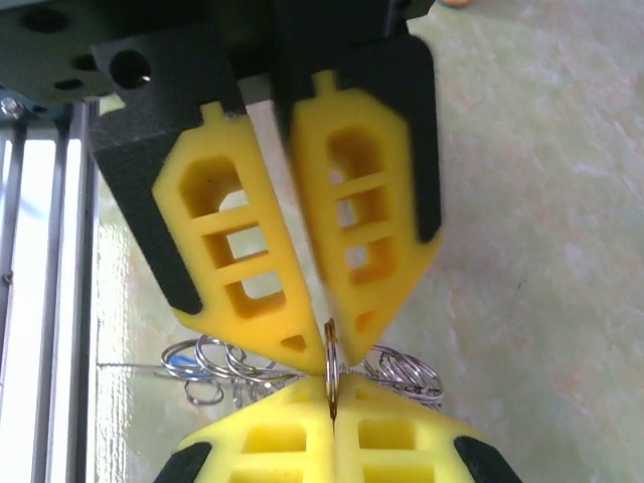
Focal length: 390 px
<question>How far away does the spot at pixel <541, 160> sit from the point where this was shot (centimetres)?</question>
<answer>about 38.6 cm</answer>
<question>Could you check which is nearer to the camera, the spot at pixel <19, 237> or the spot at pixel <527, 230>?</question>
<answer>the spot at pixel <19, 237></answer>
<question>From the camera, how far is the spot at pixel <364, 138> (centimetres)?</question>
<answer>about 7.5 cm</answer>
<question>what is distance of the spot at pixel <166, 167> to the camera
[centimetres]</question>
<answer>about 6.6 cm</answer>
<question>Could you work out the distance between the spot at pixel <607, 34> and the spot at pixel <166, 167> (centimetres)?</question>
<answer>about 60.1 cm</answer>
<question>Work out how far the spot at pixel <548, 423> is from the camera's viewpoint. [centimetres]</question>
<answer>about 29.7 cm</answer>
